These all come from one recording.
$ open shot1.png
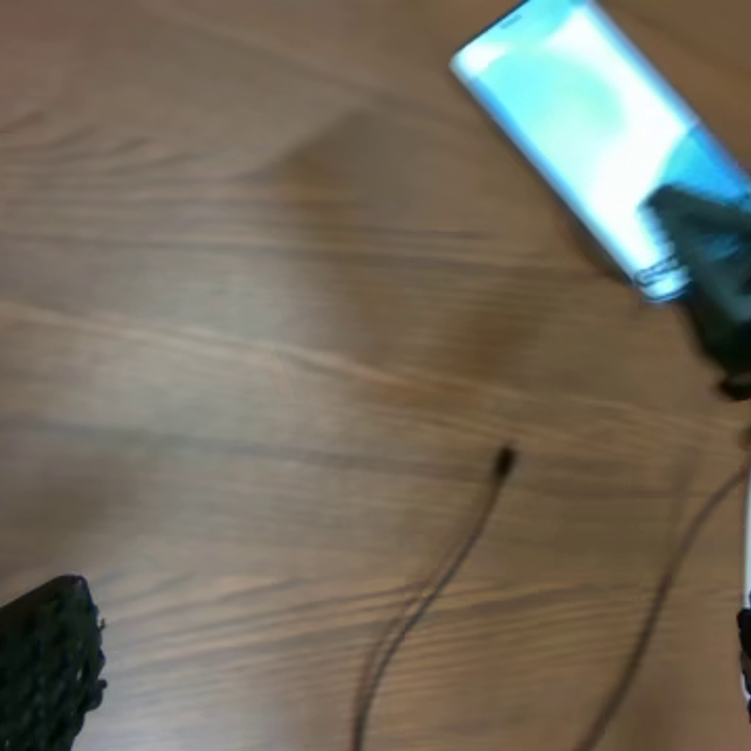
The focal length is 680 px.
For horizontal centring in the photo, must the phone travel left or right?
Left.
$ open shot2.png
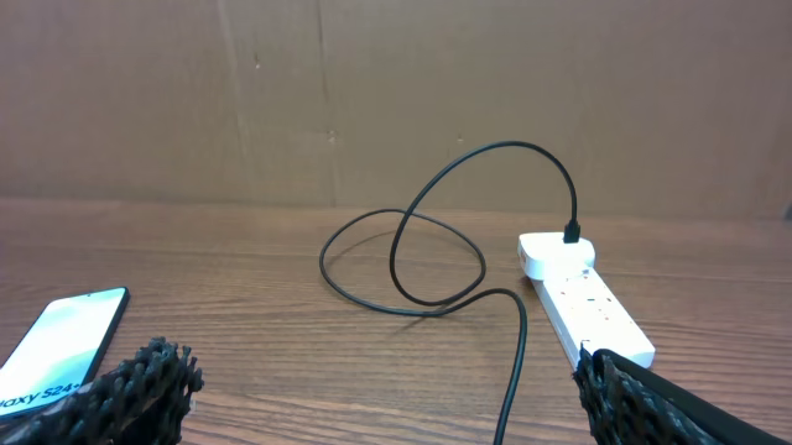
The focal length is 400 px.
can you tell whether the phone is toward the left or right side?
Left.
